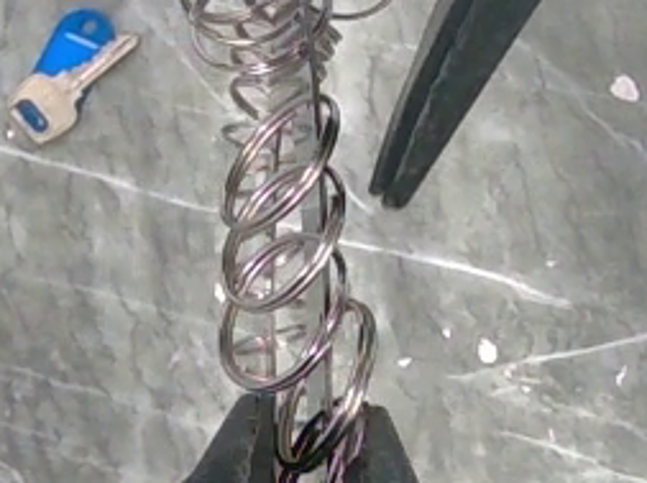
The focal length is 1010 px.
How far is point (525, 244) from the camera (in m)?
0.353
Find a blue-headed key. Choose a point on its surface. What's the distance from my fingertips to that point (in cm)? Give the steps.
Where the fingertips would meet: pixel (374, 437), depth: about 14.9 cm
Blue-headed key: pixel (88, 47), depth: about 36.7 cm
Forward = object depth - fingertip depth = 36.7 - 14.9 = 21.8 cm
Right of the fingertips: about -10.3 cm
Down from the fingertips: about -11.5 cm
Distance = sqrt(forward^2 + right^2 + down^2) = sqrt(21.8^2 + (-10.3)^2 + (-11.5)^2) = 26.7 cm
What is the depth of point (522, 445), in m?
0.344
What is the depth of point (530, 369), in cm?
34.7
